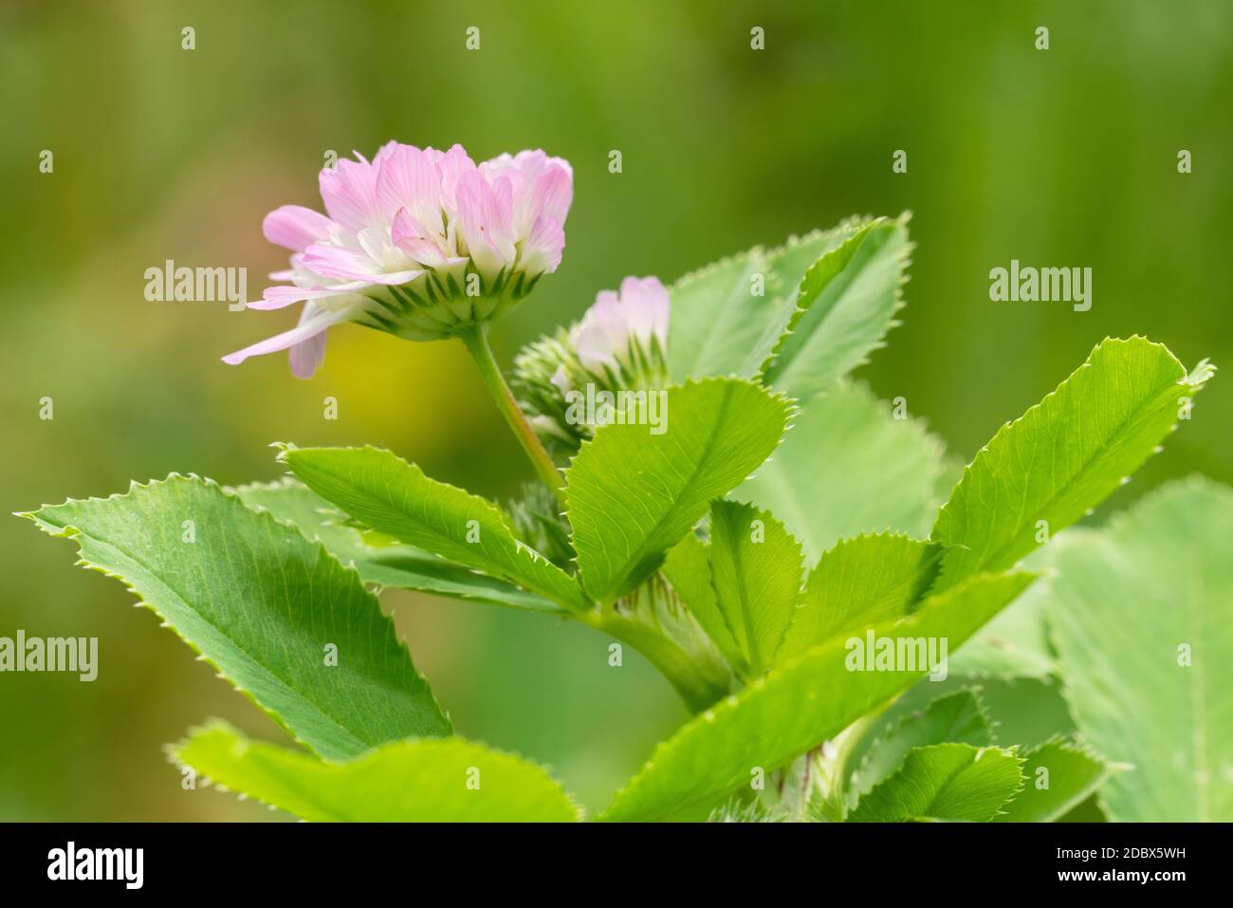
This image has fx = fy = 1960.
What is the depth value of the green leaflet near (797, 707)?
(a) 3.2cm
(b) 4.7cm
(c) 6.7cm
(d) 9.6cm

c

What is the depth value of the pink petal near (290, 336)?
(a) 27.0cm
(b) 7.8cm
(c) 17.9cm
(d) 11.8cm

b

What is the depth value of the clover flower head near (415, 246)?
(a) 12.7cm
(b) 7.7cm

b

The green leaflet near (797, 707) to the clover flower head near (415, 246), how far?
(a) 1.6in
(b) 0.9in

b

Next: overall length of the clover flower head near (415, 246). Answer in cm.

1.5cm.

